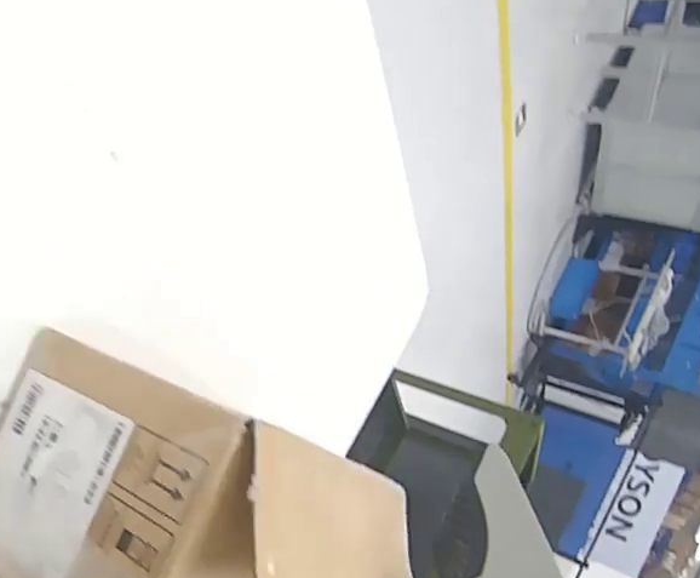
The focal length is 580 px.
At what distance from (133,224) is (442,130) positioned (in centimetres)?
222.3

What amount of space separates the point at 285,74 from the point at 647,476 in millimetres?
6187

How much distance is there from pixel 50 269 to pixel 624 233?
578.7 centimetres

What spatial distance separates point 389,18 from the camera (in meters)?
1.919

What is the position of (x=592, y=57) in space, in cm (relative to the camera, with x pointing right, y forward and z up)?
(136.4, 413.7, 131.0)

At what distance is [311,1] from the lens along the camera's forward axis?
50.3 cm

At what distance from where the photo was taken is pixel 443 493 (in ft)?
4.981

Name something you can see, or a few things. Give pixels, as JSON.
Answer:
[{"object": "box", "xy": [177, 562]}]

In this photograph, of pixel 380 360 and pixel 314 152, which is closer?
pixel 314 152

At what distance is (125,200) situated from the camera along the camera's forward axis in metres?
0.372

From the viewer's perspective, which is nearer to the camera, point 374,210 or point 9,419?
point 9,419

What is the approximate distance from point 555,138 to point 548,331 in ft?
6.714

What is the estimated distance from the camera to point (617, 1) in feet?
13.853

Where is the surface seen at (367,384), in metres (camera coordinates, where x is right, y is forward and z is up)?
(0.027, 0.839, -0.132)

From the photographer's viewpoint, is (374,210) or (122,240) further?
(374,210)

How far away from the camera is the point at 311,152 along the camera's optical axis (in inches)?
22.01

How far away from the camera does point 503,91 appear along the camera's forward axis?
294.6cm

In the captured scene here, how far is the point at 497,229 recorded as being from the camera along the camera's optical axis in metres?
3.530
